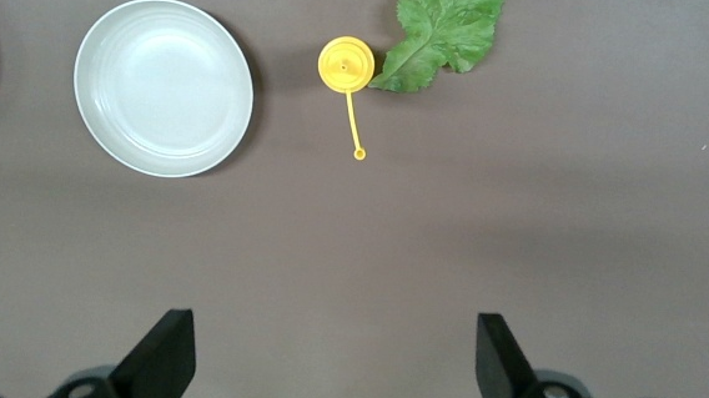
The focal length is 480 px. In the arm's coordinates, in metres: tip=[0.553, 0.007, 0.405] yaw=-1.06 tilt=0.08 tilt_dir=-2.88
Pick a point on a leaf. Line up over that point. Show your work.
Leaf: at (449, 3)
Where the gripper would land: (365, 132)
Error right in the image ≈ 0.093 m
Error up in the image ≈ 0.143 m
Image right, in the arm's axes = (cos(yaw), sin(yaw)) = (cos(-1.06), sin(-1.06)) = (0.489, -0.872)
Image up, in the arm's axes = (-sin(yaw), cos(yaw)) = (0.872, 0.489)
Move = error right * image right + error up * image up = 0.093 * (0.489, -0.872) + 0.143 * (0.872, 0.489) = (0.170, -0.011) m
New position = tip + move = (0.553, 0.007) + (0.170, -0.011) = (0.723, -0.004) m
Length of the move = sqrt(0.170^2 + (-0.011)^2) = 0.170 m
Lined up before moving (within 0.02 m)? 0.170 >= 0.02, so no
